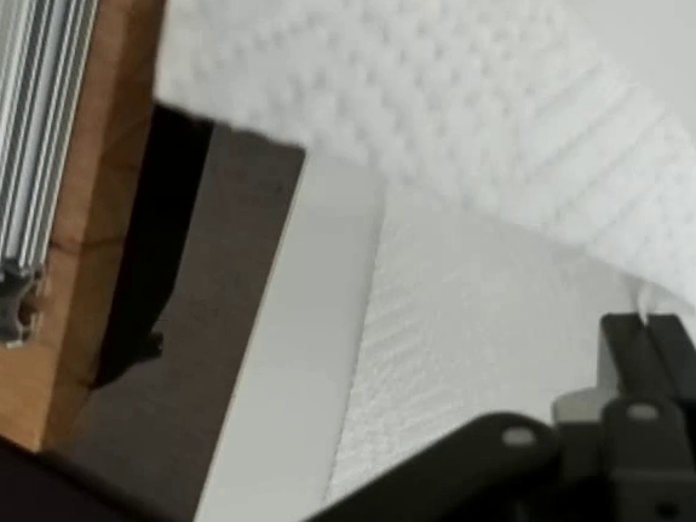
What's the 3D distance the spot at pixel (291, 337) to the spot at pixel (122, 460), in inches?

42.3 in

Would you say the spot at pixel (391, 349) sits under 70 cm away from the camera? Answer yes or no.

yes

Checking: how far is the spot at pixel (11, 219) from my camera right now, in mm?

387 mm

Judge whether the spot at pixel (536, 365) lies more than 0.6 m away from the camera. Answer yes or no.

no

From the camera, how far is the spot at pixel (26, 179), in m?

0.387 m

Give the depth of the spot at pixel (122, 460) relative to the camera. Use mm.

1315 mm

